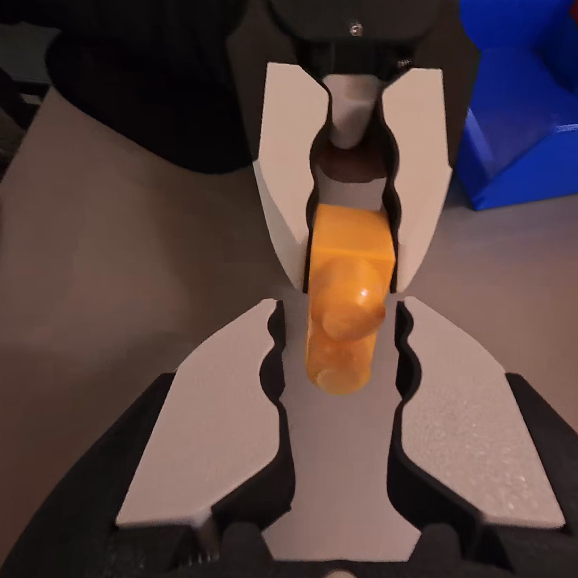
Query: which is deeper the point at (548, 463) or the point at (457, 76)
Result: The point at (457, 76)
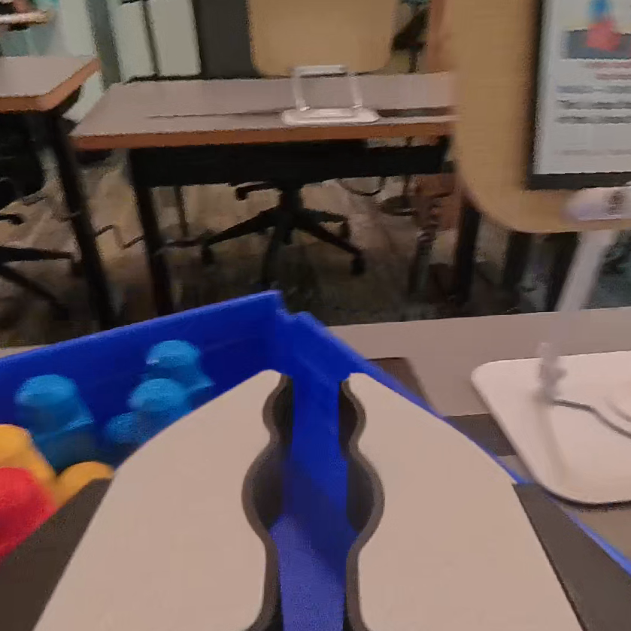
Query: which is deeper the point at (375, 624) or the point at (518, 292)
Result: The point at (518, 292)
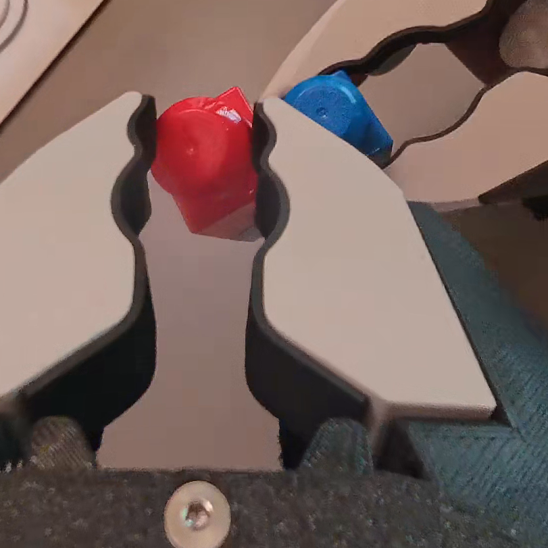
Query: which is deeper the point at (125, 16) or the point at (449, 279)
Result: The point at (125, 16)
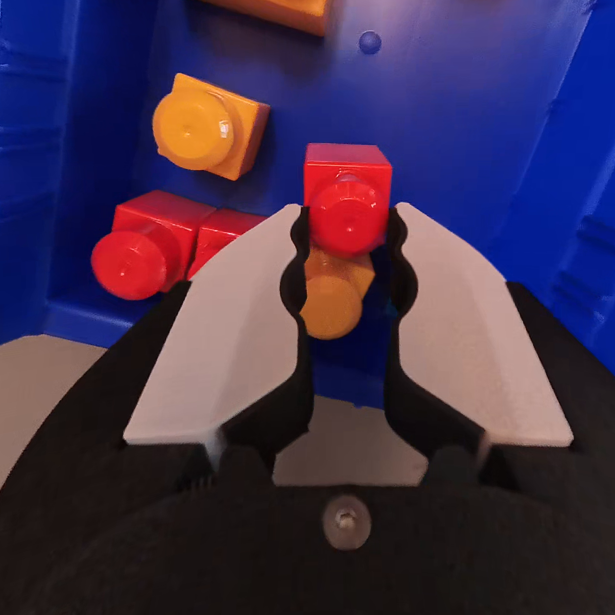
Query: which is deeper the point at (465, 227) or the point at (20, 83)
Result: The point at (465, 227)
